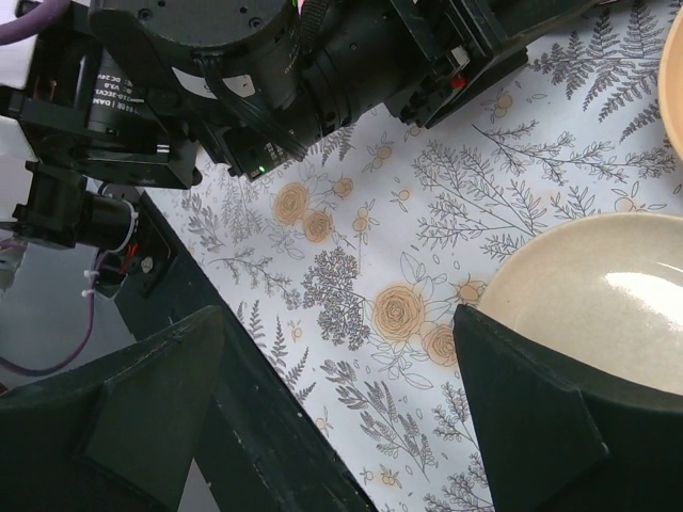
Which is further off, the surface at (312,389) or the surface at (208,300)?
surface at (208,300)
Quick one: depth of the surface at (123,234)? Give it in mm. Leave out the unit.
489
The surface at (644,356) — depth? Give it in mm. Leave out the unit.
214
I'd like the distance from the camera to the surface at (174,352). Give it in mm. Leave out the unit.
105
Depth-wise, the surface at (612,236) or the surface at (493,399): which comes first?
surface at (493,399)
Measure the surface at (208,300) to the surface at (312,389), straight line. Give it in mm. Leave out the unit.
155
